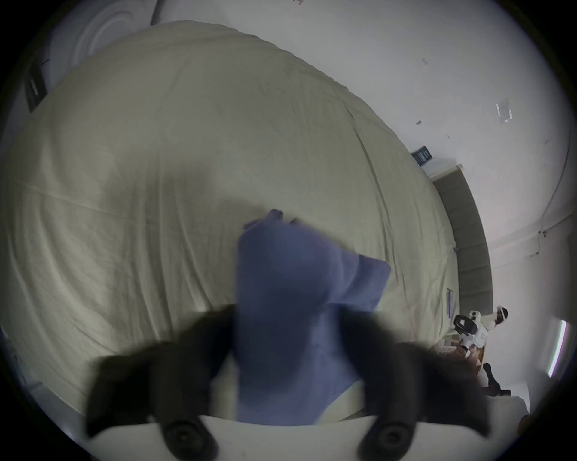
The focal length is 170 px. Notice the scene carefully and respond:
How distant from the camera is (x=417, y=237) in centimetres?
44.0

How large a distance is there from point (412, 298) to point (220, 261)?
0.45 metres

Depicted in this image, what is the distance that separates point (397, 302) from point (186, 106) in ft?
1.68

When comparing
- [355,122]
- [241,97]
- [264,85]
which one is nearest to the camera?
[241,97]

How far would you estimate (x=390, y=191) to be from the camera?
39.9 centimetres

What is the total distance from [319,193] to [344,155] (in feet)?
0.48

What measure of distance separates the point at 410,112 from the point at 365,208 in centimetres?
98.7

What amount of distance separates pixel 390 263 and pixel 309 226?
0.706 feet

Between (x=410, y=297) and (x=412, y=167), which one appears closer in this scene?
(x=410, y=297)

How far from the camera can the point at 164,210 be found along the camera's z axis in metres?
0.14

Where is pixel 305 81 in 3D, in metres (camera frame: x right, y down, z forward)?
(0.048, -0.436, 0.372)

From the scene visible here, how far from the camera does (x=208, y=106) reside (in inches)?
7.42

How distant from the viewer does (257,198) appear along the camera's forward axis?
7.61 inches

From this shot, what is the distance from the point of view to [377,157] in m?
0.42

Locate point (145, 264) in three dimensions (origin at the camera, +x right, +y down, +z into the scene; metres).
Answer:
(-0.128, 0.030, 0.116)

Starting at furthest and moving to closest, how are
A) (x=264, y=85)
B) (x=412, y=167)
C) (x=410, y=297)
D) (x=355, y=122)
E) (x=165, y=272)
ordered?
(x=412, y=167) → (x=355, y=122) → (x=410, y=297) → (x=264, y=85) → (x=165, y=272)

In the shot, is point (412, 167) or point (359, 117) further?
point (412, 167)

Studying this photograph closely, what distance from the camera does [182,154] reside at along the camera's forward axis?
0.16m

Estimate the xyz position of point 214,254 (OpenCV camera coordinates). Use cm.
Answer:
(-7.1, 2.3, 15.3)

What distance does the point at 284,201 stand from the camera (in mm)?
211

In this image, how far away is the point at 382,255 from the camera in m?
0.30

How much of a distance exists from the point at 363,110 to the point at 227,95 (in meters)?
0.62

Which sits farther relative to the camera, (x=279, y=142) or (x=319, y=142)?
(x=319, y=142)
